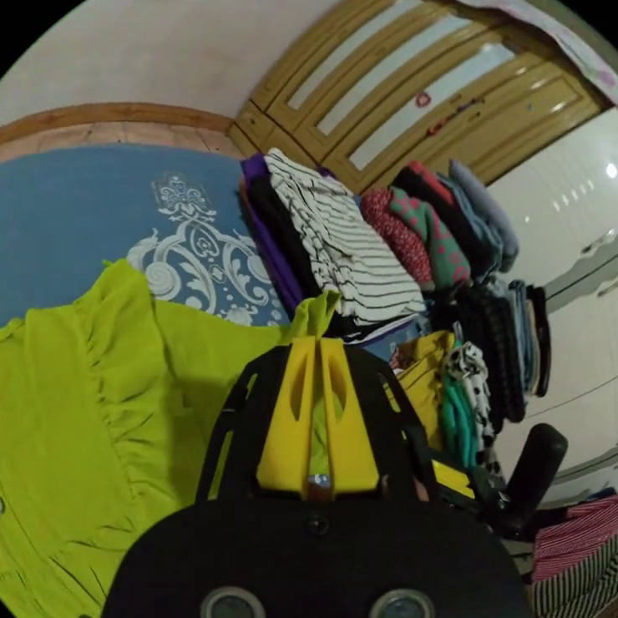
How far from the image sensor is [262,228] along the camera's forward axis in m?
0.404

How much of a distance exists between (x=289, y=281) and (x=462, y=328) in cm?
57.5

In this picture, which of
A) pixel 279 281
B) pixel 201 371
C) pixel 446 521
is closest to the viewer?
pixel 446 521

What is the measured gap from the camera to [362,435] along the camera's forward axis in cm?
6.8

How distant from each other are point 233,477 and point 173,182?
0.536 m

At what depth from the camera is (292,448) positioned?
0.064 metres

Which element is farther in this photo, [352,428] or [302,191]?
[302,191]

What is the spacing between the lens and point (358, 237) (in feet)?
1.633

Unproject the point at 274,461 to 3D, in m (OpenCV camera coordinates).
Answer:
(-0.011, 0.045, 0.060)

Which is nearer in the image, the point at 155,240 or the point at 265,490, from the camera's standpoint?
the point at 265,490

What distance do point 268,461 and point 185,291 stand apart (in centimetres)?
31.2

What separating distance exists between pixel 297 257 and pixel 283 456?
325mm

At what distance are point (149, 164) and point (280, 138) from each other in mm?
1328

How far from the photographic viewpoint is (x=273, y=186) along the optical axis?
1.286 ft

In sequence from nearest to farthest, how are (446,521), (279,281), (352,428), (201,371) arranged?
(446,521), (352,428), (201,371), (279,281)

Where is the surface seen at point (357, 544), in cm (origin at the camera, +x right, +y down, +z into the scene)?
(1.1, 5.2, 3.4)

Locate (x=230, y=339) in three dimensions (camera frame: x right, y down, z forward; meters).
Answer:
(-0.111, 0.040, 0.317)

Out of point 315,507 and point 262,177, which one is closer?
point 315,507

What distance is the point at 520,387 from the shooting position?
0.501 metres

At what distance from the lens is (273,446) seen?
0.065 metres

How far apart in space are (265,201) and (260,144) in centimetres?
153.2

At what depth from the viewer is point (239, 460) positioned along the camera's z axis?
0.060m

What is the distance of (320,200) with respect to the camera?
46.5 cm
